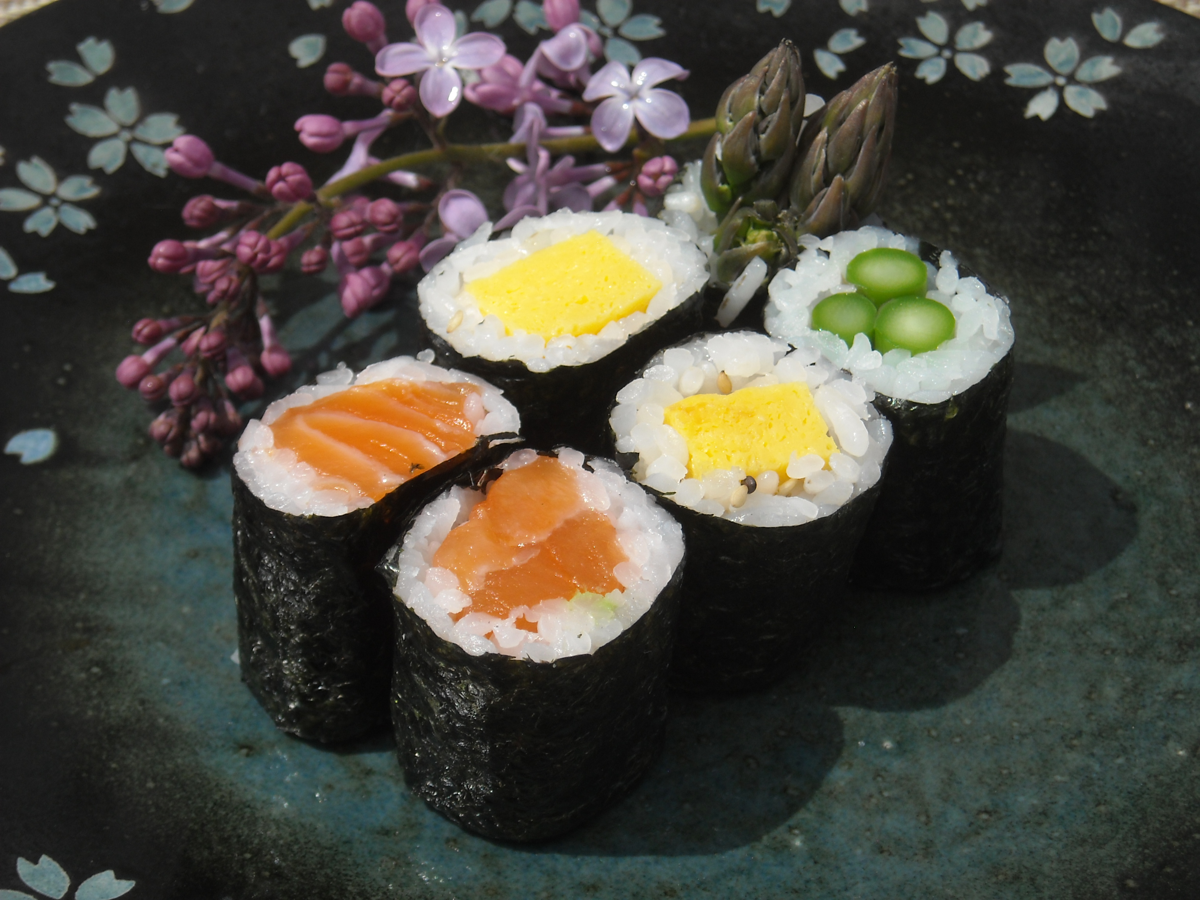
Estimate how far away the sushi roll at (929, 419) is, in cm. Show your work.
Endpoints: (840, 233), (965, 577)
True size ~ 4.5 cm
Size in pixels = sqrt((965 - 840)**2 + (577 - 233)**2) = 366 px
Focal length ~ 2910 px
Distance = focal length * true size / size in pixels = 2910 * 4.5 / 366 = 35.8 cm
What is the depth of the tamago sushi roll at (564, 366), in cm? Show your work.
Endpoints: (421, 317), (703, 317)
True size ~ 3.5 cm
Size in pixels = 703 - 421 = 282 px
Distance = focal length * true size / size in pixels = 2910 * 3.5 / 282 = 36.1 cm
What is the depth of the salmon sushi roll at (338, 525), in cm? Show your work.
Endpoints: (429, 351), (263, 707)
True size ~ 4.5 cm
Size in pixels = sqrt((429 - 263)**2 + (707 - 351)**2) = 393 px
Distance = focal length * true size / size in pixels = 2910 * 4.5 / 393 = 33.3 cm
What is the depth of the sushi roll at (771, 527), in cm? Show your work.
Endpoints: (751, 331), (751, 690)
True size ~ 4.3 cm
Size in pixels = 690 - 331 = 359 px
Distance = focal length * true size / size in pixels = 2910 * 4.3 / 359 = 34.9 cm
